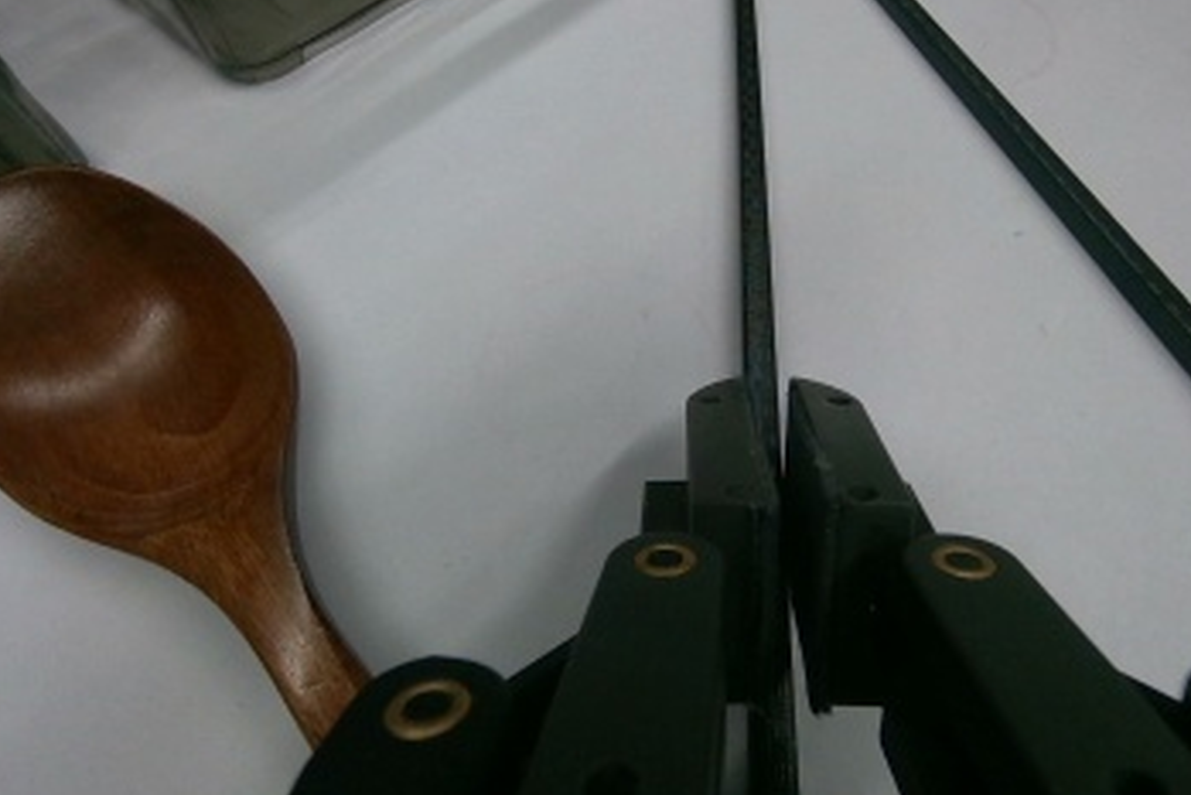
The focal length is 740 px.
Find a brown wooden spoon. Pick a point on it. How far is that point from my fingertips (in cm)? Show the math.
Where the fingertips would meet: at (766, 445), depth: about 11.4 cm
Brown wooden spoon: at (134, 359), depth: about 10.6 cm
Ahead = object depth - fingertip depth = 10.6 - 11.4 = -0.8 cm
Right of the fingertips: about -9.1 cm
Down from the fingertips: about -1.3 cm
Total distance = sqrt(ahead^2 + right^2 + down^2) = sqrt((-0.8)^2 + (-9.1)^2 + (-1.3)^2) = 9.2 cm
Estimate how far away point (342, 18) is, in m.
0.15
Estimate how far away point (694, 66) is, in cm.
16.0
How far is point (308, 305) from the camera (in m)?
0.13
